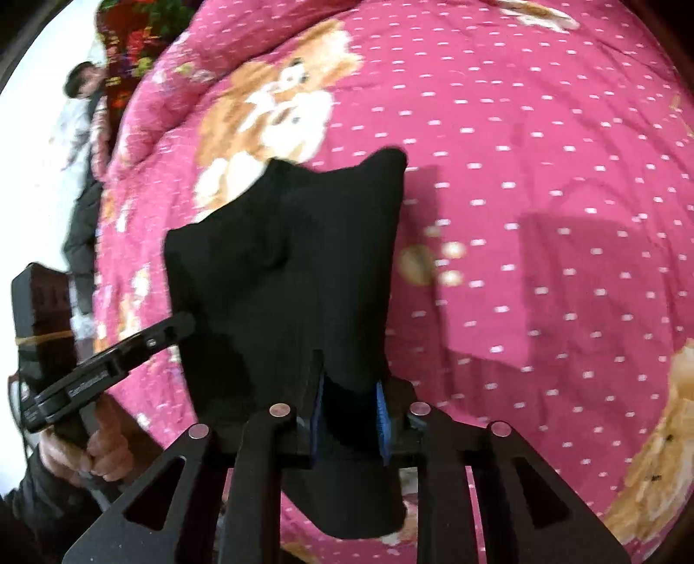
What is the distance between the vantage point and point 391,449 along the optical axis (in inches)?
2.48

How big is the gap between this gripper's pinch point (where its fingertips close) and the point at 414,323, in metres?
0.040

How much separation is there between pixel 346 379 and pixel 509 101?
173 millimetres

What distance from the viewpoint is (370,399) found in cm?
9.5

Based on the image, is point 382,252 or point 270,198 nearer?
point 382,252

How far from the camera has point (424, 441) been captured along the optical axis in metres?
0.061

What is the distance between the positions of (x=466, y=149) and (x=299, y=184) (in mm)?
103

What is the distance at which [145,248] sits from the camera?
376mm

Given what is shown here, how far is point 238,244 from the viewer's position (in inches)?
6.54

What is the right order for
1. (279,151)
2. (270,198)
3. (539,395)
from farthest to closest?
(279,151), (270,198), (539,395)

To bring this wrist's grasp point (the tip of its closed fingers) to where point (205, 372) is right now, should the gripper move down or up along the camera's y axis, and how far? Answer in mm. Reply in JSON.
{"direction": "down", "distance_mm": 25}

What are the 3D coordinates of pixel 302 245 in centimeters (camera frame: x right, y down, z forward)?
(-2.4, -2.5, 14.6)

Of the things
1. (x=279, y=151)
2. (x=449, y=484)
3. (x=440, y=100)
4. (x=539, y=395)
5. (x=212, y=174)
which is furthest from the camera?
(x=212, y=174)

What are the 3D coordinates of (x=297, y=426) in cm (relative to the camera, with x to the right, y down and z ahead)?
(-1.4, 4.0, 7.1)

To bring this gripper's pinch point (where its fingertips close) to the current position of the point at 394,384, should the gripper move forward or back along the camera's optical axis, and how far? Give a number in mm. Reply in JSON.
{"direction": "back", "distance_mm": 40}

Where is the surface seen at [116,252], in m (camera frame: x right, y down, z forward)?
(-0.572, -0.097, 0.480)

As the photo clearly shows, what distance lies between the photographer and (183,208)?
288 mm

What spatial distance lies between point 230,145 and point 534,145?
0.278 metres

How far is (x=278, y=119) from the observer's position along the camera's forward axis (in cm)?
19.9

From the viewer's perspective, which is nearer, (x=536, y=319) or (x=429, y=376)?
(x=536, y=319)

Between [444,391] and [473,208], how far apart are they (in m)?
0.097

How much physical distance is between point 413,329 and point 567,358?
0.084 meters

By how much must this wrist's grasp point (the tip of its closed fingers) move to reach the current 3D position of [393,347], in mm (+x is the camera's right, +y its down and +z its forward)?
(25, -6, 12)

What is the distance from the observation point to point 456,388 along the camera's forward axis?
12.6cm

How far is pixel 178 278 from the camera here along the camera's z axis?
0.182 m

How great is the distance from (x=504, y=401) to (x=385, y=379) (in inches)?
2.84

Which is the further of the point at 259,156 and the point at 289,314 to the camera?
the point at 259,156
